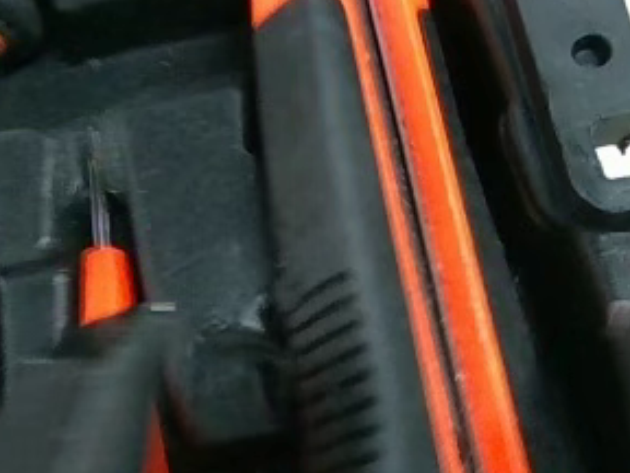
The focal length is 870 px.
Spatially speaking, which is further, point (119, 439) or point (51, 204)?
point (51, 204)

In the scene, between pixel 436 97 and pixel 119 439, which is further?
pixel 436 97

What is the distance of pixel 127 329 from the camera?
0.337 ft

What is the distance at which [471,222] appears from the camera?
109 mm

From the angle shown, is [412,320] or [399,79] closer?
[412,320]

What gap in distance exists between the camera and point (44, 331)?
0.383ft

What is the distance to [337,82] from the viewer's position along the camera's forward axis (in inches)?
4.27

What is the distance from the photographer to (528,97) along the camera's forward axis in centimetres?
11.6

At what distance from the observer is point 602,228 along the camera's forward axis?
106 millimetres

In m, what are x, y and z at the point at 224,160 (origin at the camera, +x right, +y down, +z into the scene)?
(-0.012, -0.010, 0.121)

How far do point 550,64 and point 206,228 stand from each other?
0.050m

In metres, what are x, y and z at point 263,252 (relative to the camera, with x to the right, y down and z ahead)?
(-0.007, 0.002, 0.115)

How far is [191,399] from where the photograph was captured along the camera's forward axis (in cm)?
11.0

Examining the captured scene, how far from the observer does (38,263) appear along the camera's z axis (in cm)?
11.9

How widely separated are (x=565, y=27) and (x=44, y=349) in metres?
0.081

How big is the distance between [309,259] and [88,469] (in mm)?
39

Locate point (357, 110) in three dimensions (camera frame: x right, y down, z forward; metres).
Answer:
(0.005, -0.015, 0.107)

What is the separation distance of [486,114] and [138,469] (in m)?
0.068

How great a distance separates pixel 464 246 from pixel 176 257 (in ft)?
0.126

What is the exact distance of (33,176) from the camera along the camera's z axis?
0.123 m
